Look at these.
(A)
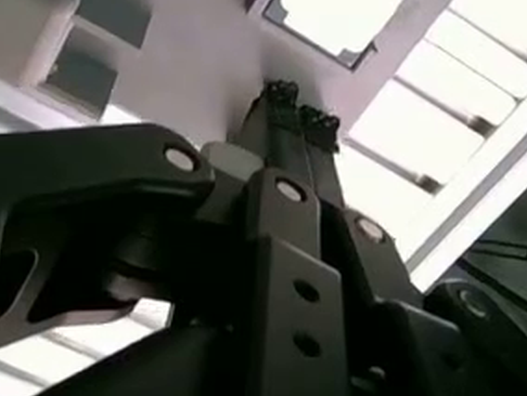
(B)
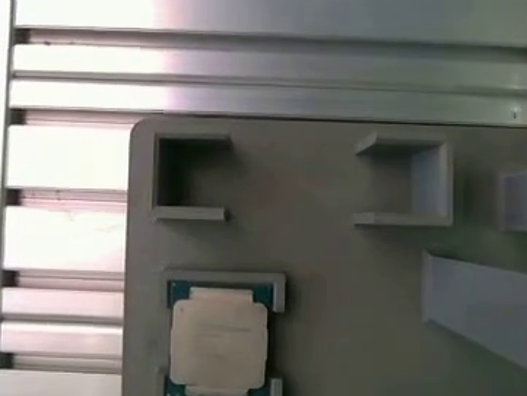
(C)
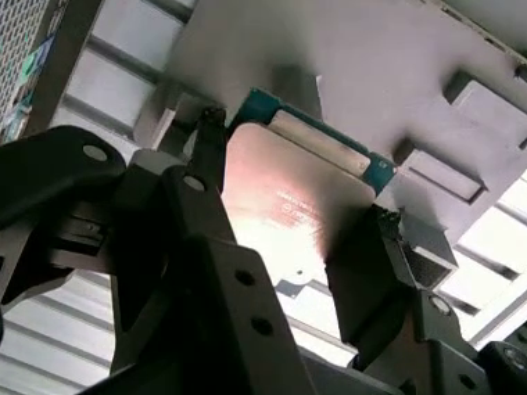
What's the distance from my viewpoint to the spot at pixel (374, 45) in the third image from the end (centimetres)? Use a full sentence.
The spot at pixel (374, 45) in the third image from the end sits about 32.5 cm away.
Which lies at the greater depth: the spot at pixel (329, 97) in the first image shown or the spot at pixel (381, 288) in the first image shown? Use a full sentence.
My answer is the spot at pixel (329, 97) in the first image shown.
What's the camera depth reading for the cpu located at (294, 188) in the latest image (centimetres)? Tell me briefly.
It's roughly 14.5 cm from the lens.
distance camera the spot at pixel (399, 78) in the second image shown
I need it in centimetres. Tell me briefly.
I'd estimate 28.9 cm.
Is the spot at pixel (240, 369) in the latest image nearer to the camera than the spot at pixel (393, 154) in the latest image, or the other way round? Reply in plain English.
The spot at pixel (240, 369) in the latest image, it seems.
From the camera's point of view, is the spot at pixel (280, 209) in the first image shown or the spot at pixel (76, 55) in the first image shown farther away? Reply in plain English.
The spot at pixel (76, 55) in the first image shown, I'd say.
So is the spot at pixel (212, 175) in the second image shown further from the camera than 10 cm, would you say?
Yes
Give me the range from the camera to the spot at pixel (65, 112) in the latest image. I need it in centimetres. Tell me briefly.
It's roughly 33.2 cm from the lens.
